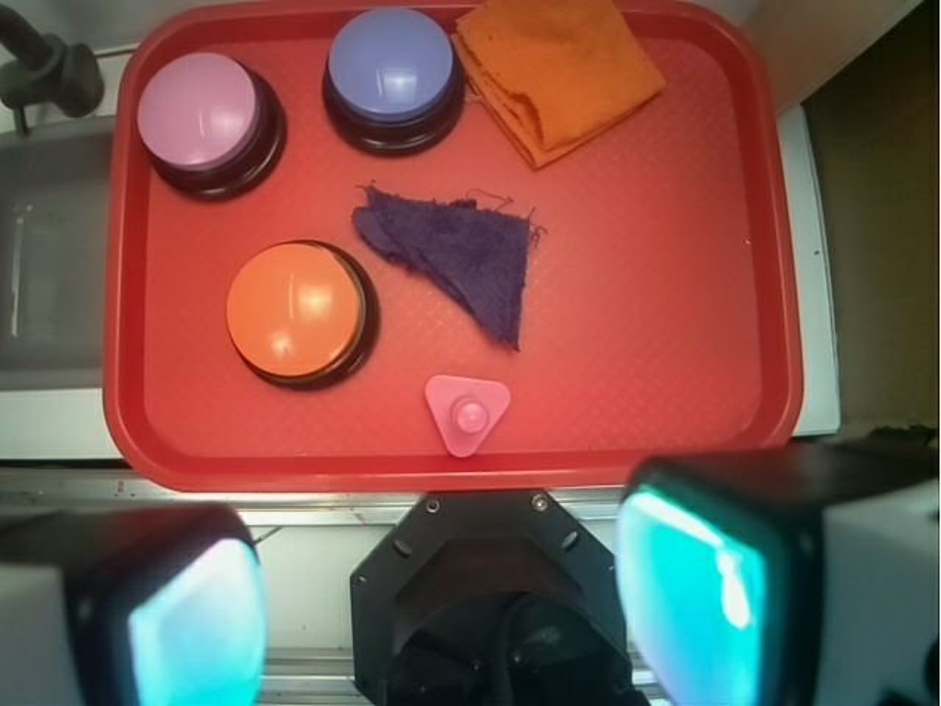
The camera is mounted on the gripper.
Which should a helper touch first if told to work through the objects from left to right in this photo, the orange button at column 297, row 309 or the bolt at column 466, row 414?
the orange button
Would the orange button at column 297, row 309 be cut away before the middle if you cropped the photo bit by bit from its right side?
no
